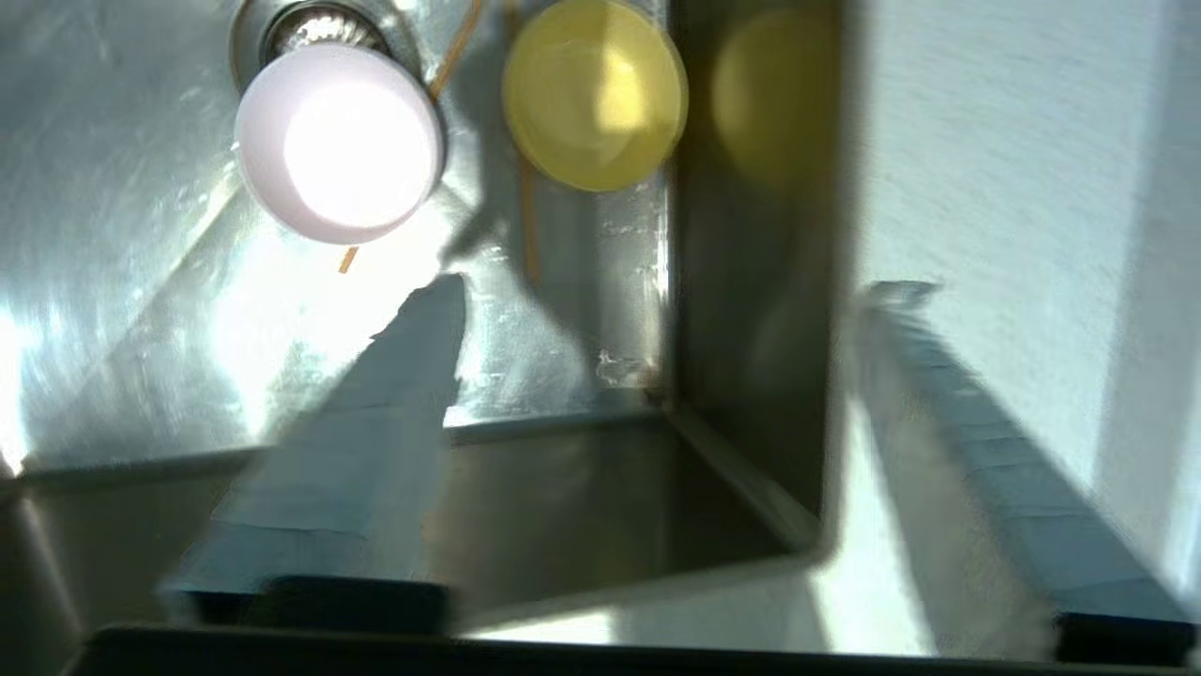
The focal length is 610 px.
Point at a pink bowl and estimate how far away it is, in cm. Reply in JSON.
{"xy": [338, 141], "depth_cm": 39.5}
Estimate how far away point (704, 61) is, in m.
0.40
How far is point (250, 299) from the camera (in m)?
0.41
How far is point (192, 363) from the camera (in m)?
0.41
